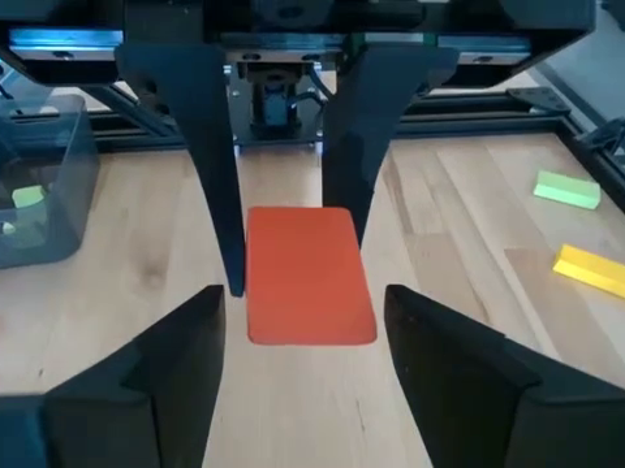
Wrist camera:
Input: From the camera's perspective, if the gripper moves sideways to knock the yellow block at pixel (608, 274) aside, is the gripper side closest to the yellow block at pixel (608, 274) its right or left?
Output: right
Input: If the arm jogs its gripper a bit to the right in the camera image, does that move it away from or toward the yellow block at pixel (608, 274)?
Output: toward
